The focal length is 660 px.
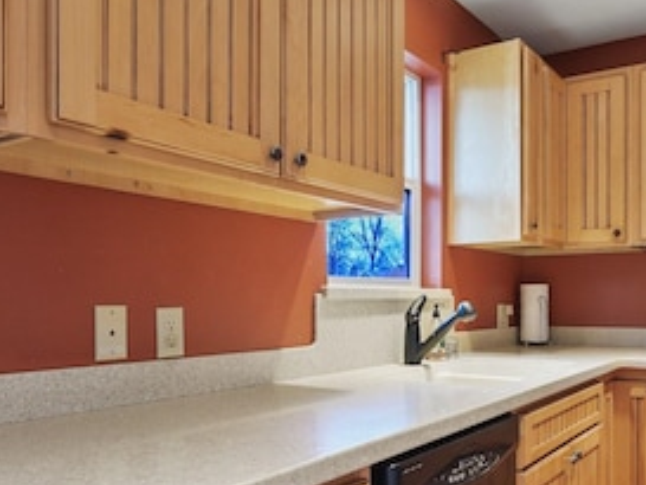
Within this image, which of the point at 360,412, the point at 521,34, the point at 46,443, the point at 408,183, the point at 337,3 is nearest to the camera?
the point at 46,443

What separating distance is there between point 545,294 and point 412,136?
1037 mm

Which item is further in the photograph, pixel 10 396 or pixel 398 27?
pixel 398 27

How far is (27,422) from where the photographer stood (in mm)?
1288

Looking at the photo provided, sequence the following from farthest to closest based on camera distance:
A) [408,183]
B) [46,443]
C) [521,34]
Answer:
[521,34], [408,183], [46,443]

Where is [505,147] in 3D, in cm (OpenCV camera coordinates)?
(75, -38, 265)

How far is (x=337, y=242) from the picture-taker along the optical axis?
232cm

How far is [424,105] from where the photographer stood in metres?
2.83

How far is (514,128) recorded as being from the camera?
2627 mm

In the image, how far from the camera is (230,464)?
0.93 meters

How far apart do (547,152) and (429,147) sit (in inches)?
21.0

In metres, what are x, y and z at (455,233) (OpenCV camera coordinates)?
(0.57, -0.03, 2.73)

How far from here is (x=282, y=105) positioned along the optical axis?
1.45 metres

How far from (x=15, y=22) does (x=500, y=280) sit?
2.54m

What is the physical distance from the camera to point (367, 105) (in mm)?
1716

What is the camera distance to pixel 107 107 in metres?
1.13

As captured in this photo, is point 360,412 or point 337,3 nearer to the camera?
point 360,412

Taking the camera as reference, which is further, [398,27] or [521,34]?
[521,34]

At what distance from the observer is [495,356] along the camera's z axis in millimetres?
2604

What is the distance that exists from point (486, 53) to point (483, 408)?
5.87ft

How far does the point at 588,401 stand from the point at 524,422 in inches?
23.4

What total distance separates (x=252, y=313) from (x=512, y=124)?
1.44 meters

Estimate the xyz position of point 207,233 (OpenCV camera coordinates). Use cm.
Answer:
(-28, -2, 170)
